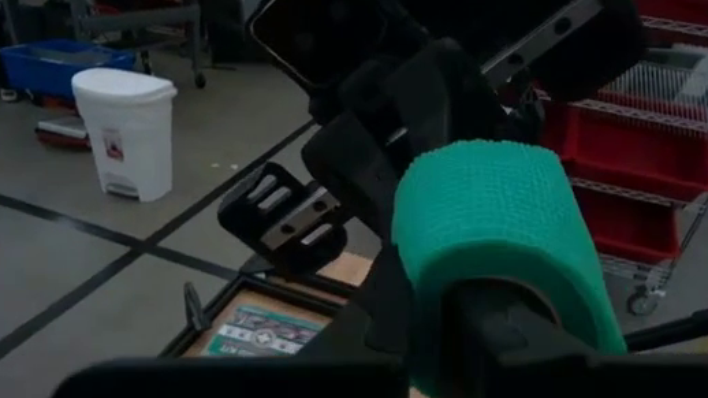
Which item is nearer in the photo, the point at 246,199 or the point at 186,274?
the point at 246,199

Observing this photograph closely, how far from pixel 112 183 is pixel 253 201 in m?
2.488

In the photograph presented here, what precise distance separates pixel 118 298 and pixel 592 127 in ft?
6.981

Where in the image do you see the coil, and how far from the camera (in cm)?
(500, 248), 8.1 cm

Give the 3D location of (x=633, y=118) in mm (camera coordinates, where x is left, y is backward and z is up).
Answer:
(-1224, -1850, 353)

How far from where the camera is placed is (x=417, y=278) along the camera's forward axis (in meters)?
0.085

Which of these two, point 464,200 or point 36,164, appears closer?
point 464,200

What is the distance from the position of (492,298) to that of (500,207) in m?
0.022

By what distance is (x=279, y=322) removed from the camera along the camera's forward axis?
0.673m

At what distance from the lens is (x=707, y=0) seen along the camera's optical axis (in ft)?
4.749

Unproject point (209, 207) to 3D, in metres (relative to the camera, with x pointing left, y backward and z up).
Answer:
(0.770, -2.422, -0.043)

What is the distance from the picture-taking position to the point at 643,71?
1.952m

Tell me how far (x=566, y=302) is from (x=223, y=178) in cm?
275.8

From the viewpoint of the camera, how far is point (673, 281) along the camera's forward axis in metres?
2.305

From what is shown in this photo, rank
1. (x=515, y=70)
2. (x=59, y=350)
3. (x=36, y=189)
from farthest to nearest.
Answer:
1. (x=36, y=189)
2. (x=59, y=350)
3. (x=515, y=70)

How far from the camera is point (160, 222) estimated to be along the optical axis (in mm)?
2247

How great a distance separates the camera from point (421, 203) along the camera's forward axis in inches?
3.87

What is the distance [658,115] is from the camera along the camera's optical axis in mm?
1803
